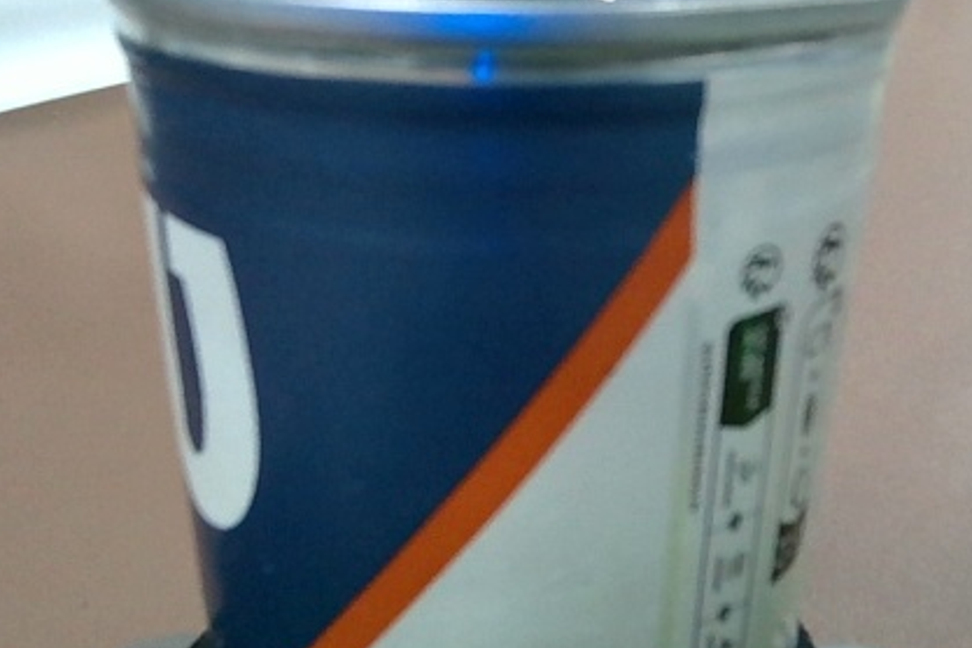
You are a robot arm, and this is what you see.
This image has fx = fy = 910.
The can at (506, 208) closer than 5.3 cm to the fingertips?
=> no
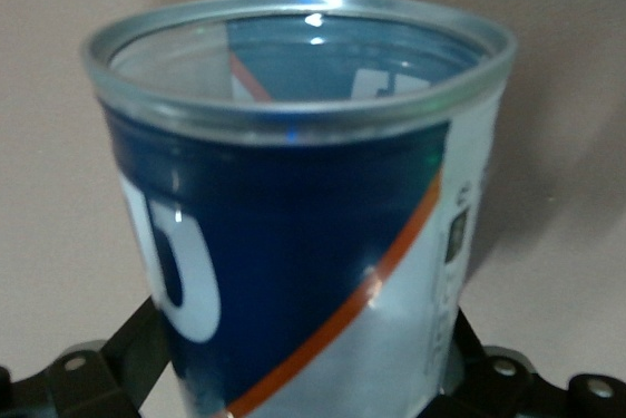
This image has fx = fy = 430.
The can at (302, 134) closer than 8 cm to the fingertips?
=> no
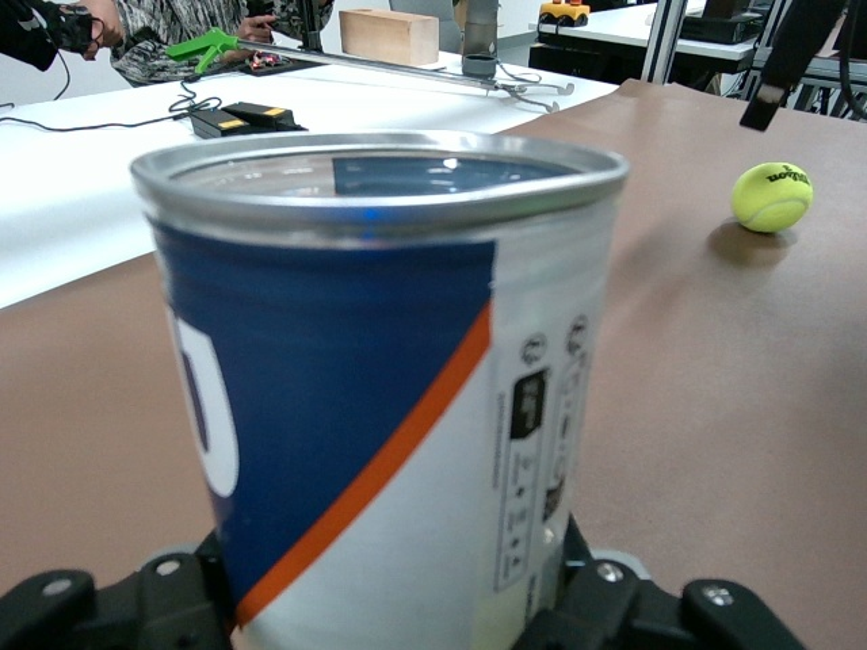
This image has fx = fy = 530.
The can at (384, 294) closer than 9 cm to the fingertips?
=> no
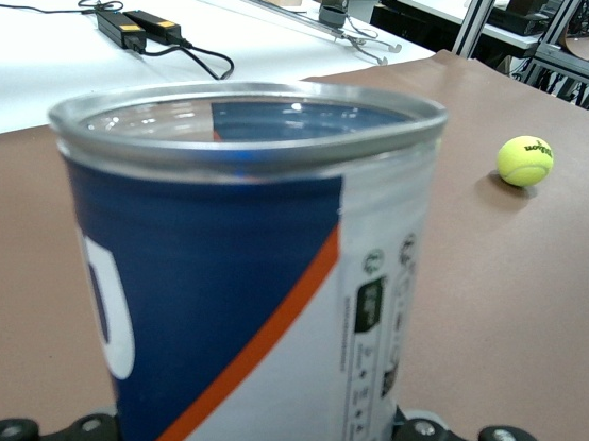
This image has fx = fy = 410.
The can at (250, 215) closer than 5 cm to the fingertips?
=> no
